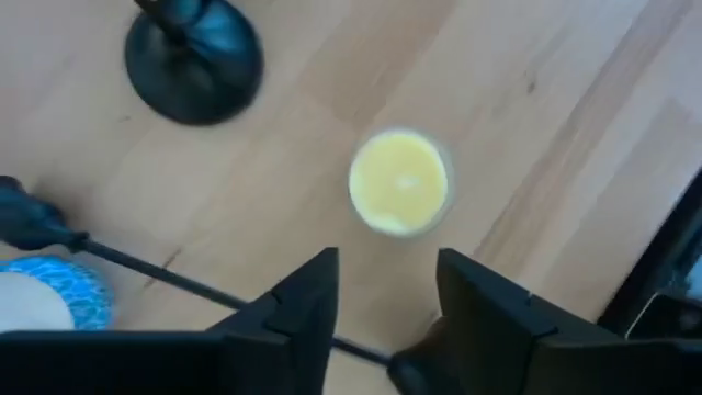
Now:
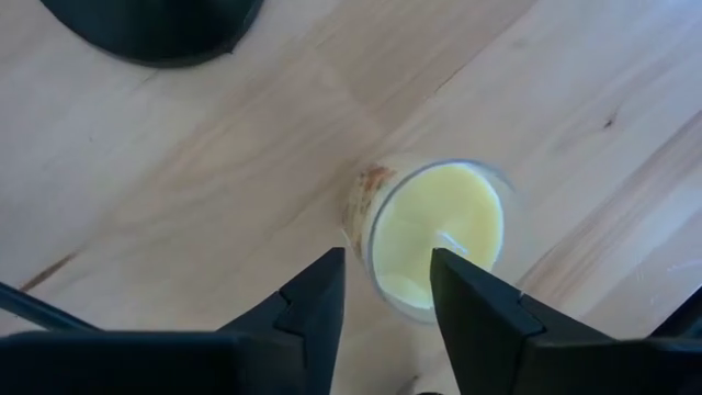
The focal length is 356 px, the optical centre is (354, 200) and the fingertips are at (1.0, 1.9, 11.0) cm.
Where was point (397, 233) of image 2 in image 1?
[369, 188]
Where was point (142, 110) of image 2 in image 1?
[205, 152]
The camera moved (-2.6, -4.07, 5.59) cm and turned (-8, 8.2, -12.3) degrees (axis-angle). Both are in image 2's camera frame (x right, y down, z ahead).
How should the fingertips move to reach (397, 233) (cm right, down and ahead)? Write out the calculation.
Match in image 1: (369, 188)
Lens distortion: small
Corrected for the turn = (369, 188) rotated by (8, -8.2, 12.3) degrees = (326, 136)
Parallax in y = 136 - 233 = -97 px
Pixels from centre = 136 - 200 = -64 px
Depth = (focal length * move down - pixels from centre * move ahead) / parallax = (356 * (-4.07) - (-64) * 5.59) / (-97) = (-1448.92 - (-357.76)) / (-97) = -1091.16 / (-97) = 11.2 cm
Right of the camera = (x - centre x) * depth / focal length = (397 - 354) * 11.2 / 356 = 1.4 cm
Down from the camera = (y - centre y) * depth / focal length = (233 - 200) * 11.2 / 356 = 1.0 cm
From the fingertips = (right, down, depth) - fingertips = (1.4, 1.0, 11.2) - (1.0, 1.9, 11.0) = (0.4, -0.9, 0.2) cm
Between the fingers? maybe
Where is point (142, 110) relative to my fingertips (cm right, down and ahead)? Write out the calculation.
Match in image 1: (205, 152)
Lens distortion: small
Corrected for the turn = (205, 152) rotated by (8, -8.2, 12.3) degrees = (155, 54)
Parallax in y = 54 - 110 = -56 px
Pixels from centre = 54 - 200 = -146 px
Depth = (focal length * move down - pixels from centre * move ahead) / parallax = (356 * (-4.07) - (-146) * 5.59) / (-56) = (-1448.92 - (-816.14)) / (-56) = -632.78 / (-56) = 11.3 cm
Right of the camera = (x - centre x) * depth / focal length = (142 - 354) * 11.3 / 356 = -6.7 cm
Down from the camera = (y - centre y) * depth / focal length = (110 - 200) * 11.3 / 356 = -2.9 cm
From the fingertips = (right, down, depth) - fingertips = (-6.7, -2.9, 11.3) - (1.0, 1.9, 11.0) = (-7.7, -4.8, 0.3) cm
Between the fingers? no
